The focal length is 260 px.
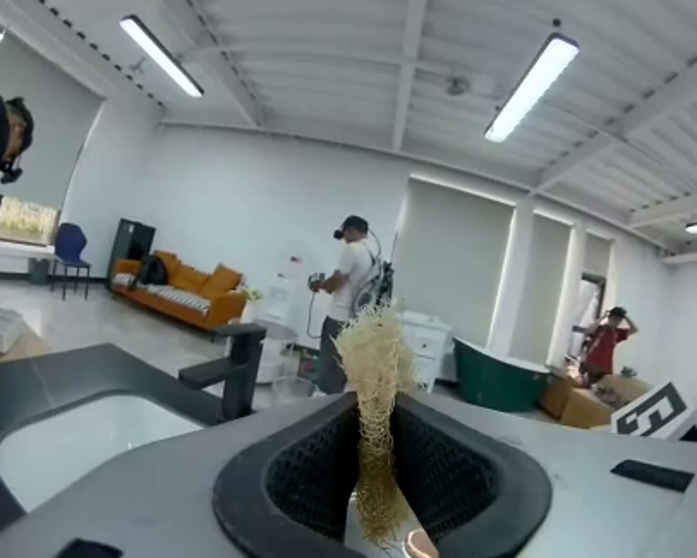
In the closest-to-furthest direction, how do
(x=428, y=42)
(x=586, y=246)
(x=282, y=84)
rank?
(x=428, y=42)
(x=282, y=84)
(x=586, y=246)

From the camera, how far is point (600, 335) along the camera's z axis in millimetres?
2208

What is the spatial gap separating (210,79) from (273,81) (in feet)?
2.80

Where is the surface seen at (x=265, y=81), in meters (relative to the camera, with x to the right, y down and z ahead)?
(-0.957, -2.156, 2.386)

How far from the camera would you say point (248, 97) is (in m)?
2.66

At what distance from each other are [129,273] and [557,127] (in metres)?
4.97

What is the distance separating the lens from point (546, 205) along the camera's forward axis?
9.742 ft

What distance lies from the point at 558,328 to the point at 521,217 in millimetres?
1675

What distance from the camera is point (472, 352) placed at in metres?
2.51

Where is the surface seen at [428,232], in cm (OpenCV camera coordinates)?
(100.6, -58.6, 315.5)

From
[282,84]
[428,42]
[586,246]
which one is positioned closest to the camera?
[428,42]

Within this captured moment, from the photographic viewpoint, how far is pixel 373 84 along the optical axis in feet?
6.99

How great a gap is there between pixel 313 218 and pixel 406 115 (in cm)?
161.5

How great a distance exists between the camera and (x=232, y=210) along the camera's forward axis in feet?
10.73

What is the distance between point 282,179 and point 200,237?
137.6 centimetres

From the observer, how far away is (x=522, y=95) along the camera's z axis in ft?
4.33

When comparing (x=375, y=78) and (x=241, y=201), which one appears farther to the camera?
(x=241, y=201)

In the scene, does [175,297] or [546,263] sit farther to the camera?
[546,263]

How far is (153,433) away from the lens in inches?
13.59

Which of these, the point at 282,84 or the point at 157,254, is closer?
the point at 282,84

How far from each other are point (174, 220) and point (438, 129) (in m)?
3.69

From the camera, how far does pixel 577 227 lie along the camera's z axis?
9.574 feet

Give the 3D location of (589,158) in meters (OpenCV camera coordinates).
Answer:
(2.354, -1.168, 1.793)
